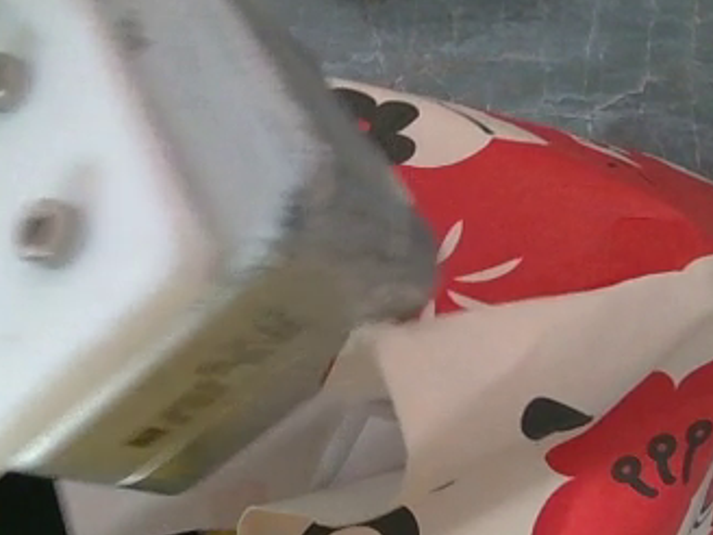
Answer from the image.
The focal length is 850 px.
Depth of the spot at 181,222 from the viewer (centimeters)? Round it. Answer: About 7 cm
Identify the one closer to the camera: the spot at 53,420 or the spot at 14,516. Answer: The spot at 53,420
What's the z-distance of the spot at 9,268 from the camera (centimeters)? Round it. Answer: About 7 cm
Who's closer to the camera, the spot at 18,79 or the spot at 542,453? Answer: The spot at 18,79
